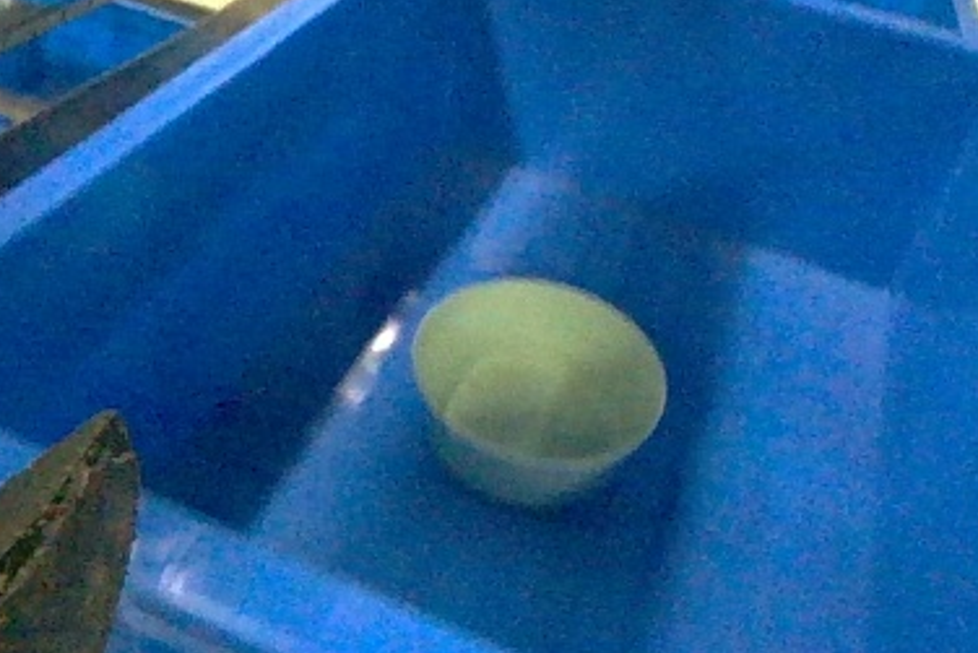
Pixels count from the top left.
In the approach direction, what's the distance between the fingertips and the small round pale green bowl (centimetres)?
34.5
